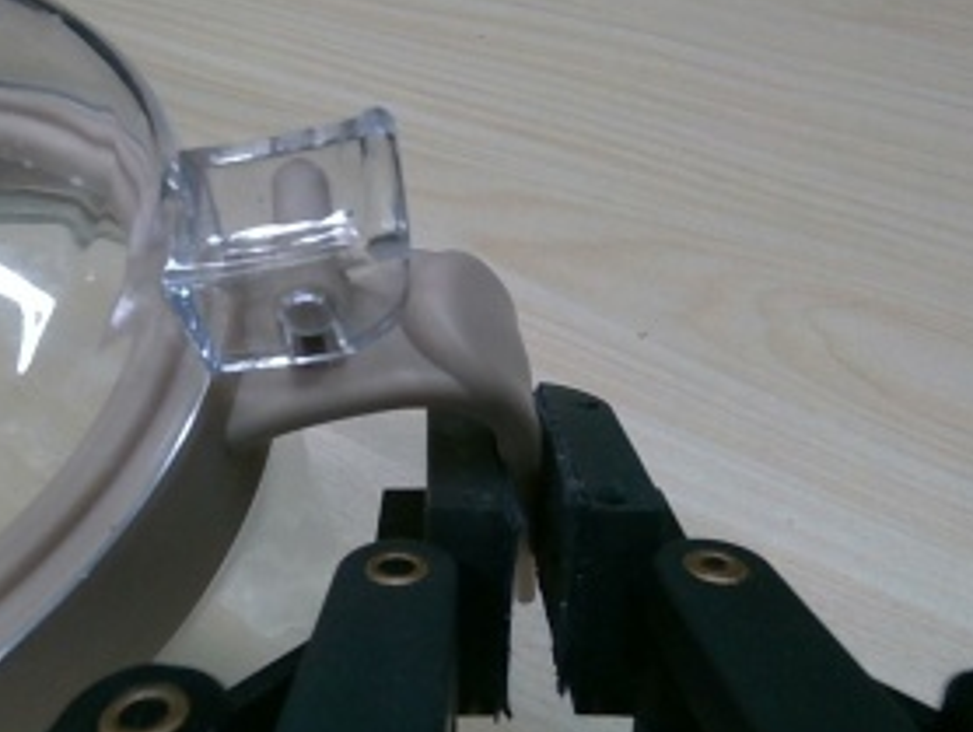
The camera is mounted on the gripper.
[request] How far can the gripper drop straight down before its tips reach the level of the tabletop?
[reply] 5.2 centimeters.
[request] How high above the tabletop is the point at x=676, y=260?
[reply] 0.0 centimeters.
